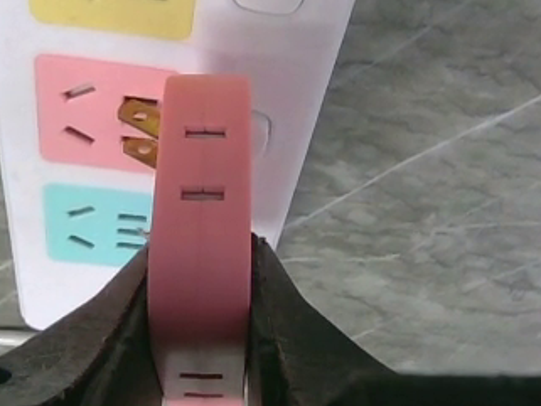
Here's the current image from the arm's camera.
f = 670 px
Q1. How far into the scene is the surface at <10, 17>, counting from the camera?
[a] 0.057 meters
[b] 0.135 meters
[c] 0.088 meters
[d] 0.207 meters
A1. b

Q2. How far into the scene is the surface at <337, 127>, counting from the camera?
[a] 0.435 meters
[b] 0.199 meters
A2. b

Q3. How far into the scene is the surface at <211, 110>, counting from the camera?
[a] 0.061 meters
[b] 0.120 meters
A3. b

Q4. How far into the scene is the surface at <46, 76>, counting from the camera?
[a] 0.146 meters
[b] 0.026 meters
[c] 0.082 meters
[d] 0.046 meters
A4. a

Q5. How far into the scene is the surface at <201, 132>, counting from the camera?
[a] 0.084 meters
[b] 0.118 meters
A5. b

